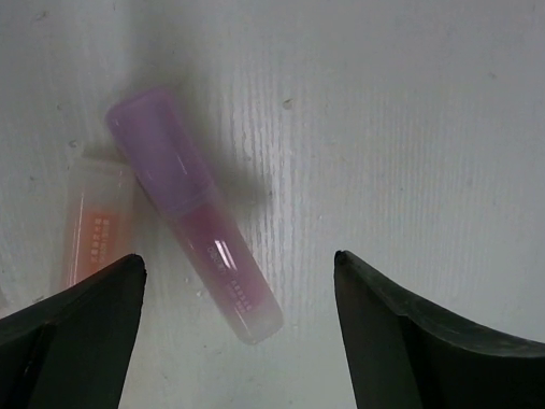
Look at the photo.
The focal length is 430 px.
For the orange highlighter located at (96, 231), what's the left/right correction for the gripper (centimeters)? The horizontal offset in the image from the tool tip to the orange highlighter located at (96, 231) is 5.5 centimeters to the left.
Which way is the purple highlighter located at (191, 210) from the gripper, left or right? Horizontally, the purple highlighter located at (191, 210) is offset from the gripper to the left.
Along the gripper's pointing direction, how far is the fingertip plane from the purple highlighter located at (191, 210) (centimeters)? The along-axis distance from the fingertips to the purple highlighter located at (191, 210) works out to 2.4 centimeters.
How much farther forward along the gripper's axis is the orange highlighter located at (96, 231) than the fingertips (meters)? Counting only the direction the gripper points, the orange highlighter located at (96, 231) is ahead of the jaw tips by 0.017 meters.
